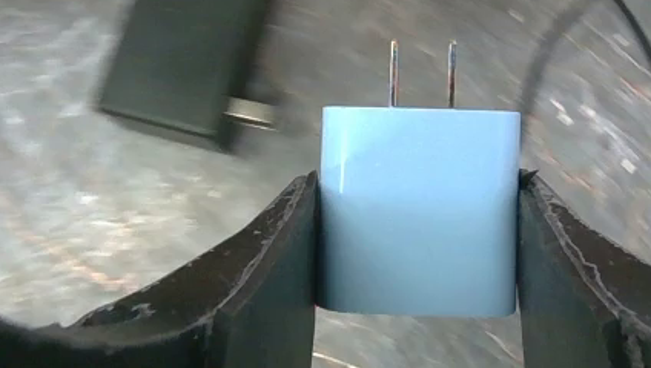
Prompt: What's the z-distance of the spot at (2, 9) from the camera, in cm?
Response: 27.7 centimetres

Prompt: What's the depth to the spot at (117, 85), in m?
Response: 0.237 metres

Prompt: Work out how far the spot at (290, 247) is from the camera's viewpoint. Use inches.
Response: 4.3 inches

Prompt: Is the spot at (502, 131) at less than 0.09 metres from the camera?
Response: no

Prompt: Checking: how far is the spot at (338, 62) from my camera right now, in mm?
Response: 265 millimetres

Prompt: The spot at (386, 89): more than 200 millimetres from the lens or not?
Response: yes

